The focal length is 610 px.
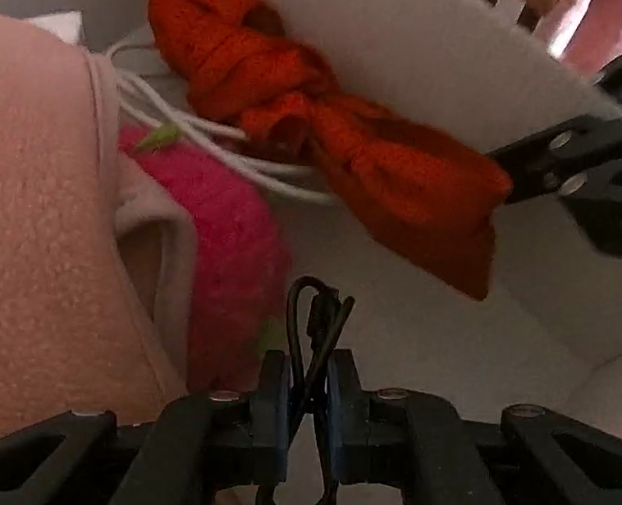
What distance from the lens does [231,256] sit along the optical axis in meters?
0.173

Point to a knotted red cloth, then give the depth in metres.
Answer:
[314, 114], 0.193 metres

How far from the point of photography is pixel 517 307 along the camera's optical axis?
9.34 inches

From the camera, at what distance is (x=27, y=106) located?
0.134 metres

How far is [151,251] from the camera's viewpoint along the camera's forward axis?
149mm

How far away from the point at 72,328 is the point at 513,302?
173 mm

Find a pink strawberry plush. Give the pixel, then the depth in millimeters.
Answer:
(221, 229), 173 millimeters

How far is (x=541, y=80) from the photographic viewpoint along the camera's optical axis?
0.537 ft

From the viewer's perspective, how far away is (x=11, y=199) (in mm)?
122

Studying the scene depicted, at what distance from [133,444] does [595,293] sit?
167 mm

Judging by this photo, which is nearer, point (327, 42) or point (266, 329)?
point (266, 329)

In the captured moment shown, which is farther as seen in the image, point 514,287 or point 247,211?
point 514,287

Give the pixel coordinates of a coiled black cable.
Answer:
[317,319]

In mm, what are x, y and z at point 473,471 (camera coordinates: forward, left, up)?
(76, -21, -29)

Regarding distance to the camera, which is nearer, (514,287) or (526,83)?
(526,83)

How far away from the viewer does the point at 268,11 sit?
9.07 inches

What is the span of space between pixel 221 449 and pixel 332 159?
11.0cm

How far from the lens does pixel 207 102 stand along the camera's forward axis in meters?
0.215

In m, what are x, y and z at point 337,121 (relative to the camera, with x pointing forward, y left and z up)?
(0.189, -0.008, 0.041)

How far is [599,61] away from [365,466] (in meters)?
0.559

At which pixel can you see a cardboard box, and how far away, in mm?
[396,17], 190 mm
